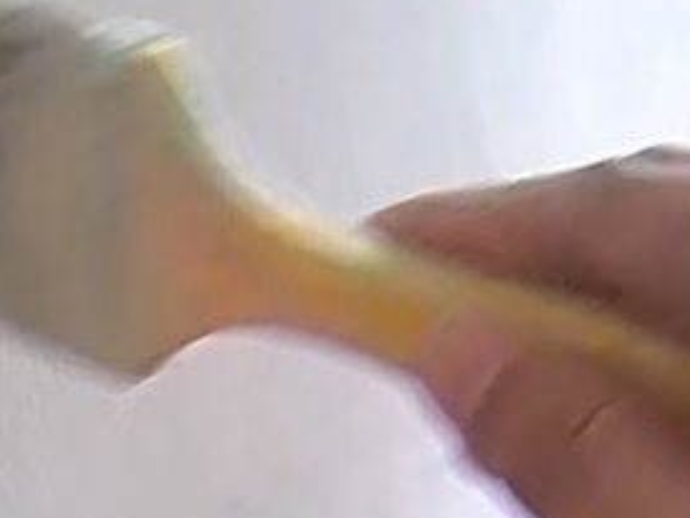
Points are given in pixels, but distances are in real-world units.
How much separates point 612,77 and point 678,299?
0.619 meters

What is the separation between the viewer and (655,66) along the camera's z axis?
0.912m

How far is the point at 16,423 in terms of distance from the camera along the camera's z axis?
1.238 feet

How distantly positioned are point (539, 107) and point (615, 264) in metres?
0.506

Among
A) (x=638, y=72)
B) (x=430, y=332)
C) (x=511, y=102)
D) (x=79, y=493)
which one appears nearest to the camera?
(x=430, y=332)

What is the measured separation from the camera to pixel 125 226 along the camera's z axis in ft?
0.881

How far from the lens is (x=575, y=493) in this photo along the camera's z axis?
21.8 centimetres

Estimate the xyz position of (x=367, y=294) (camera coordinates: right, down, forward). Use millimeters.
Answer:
(3, 5, 251)

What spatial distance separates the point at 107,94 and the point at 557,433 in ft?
0.295

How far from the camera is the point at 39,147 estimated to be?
0.887 feet

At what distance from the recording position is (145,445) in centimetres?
43.6

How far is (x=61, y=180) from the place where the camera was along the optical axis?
0.271m

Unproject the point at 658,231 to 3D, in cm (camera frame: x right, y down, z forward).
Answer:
(4.2, -0.4, 22.6)

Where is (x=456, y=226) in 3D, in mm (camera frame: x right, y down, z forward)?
(16, -5, 249)

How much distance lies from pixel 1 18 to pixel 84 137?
23mm

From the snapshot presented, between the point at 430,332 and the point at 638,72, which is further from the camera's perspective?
the point at 638,72

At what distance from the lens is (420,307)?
0.811 feet

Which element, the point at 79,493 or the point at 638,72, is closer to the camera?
the point at 79,493

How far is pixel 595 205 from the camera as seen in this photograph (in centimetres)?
23.5

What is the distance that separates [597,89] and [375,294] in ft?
1.909

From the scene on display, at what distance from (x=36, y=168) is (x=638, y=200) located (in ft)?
0.324

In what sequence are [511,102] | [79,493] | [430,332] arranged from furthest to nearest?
1. [511,102]
2. [79,493]
3. [430,332]
